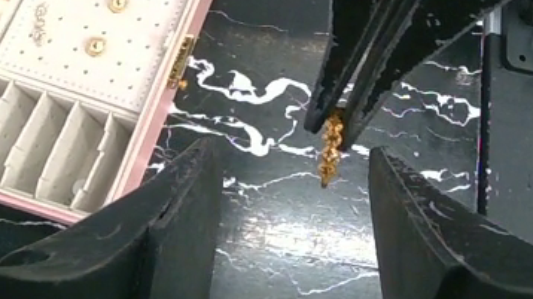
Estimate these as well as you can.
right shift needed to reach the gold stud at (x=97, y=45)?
No

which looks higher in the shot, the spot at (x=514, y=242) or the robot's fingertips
The robot's fingertips

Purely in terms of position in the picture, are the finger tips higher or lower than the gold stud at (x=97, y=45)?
Lower

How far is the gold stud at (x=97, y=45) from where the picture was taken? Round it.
14 inches

